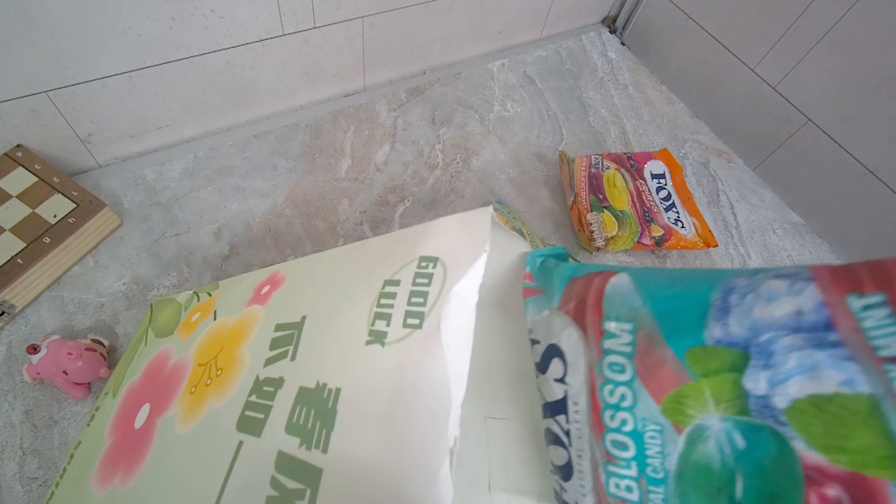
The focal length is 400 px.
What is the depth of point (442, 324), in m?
0.12
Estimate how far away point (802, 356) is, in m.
0.09
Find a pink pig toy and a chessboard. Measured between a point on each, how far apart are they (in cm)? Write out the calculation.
Pink pig toy: pixel (64, 361), depth ≈ 31.4 cm
Chessboard: pixel (0, 235), depth ≈ 35.4 cm
Offset in the image plane ≈ 13.5 cm
Depth offset = 35.4 − 31.4 = 4.0 cm
Distance = √(offset in the image plane² + depth offset²) = √(13.5² + 4.0²) = 14.1 cm
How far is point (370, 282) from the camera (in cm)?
15.2
